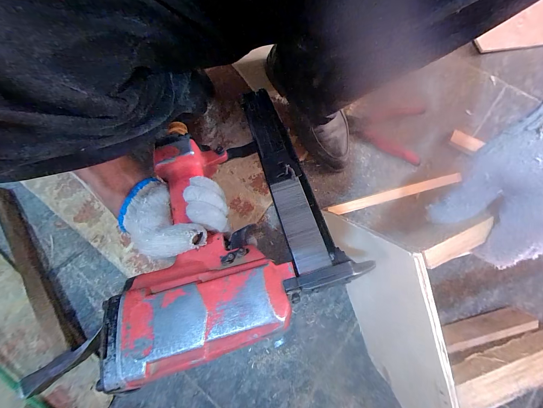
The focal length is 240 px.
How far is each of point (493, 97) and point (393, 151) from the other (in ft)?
0.94

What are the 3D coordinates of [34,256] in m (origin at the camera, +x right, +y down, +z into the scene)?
(-0.463, 0.102, 0.470)

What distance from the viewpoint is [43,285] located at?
0.45 m

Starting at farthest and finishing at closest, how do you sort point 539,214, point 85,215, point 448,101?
point 448,101 → point 85,215 → point 539,214

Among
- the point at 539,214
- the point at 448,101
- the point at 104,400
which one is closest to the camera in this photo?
the point at 539,214

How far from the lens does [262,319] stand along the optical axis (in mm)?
189

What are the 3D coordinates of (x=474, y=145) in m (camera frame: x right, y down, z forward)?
(0.425, -0.123, 0.499)

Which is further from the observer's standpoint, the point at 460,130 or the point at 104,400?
the point at 460,130

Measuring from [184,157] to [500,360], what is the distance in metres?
0.37

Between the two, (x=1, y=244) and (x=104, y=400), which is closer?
(x=104, y=400)

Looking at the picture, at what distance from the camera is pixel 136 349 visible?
0.605ft

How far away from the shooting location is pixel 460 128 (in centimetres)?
52.9

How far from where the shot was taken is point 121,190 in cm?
28.5

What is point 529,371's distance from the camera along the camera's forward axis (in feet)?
0.68

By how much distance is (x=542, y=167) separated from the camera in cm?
16.4

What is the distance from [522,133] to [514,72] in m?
0.61

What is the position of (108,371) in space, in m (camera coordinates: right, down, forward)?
(-0.122, 0.125, 0.179)

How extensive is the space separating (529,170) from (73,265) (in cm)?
66.5

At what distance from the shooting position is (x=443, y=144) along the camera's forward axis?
0.52 meters

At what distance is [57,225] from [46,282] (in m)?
0.11

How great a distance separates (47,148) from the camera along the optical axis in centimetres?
15.4

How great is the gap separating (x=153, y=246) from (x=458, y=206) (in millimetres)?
280

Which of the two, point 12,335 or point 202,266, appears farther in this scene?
point 12,335
